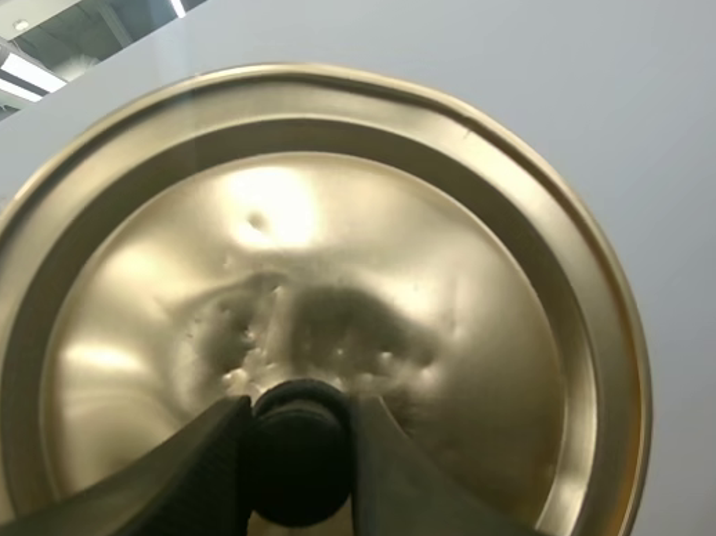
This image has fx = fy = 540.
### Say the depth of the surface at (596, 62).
Looks like 399 millimetres.

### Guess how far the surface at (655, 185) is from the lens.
The surface at (655, 185) sits about 401 millimetres away.

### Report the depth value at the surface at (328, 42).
395 millimetres, roughly.

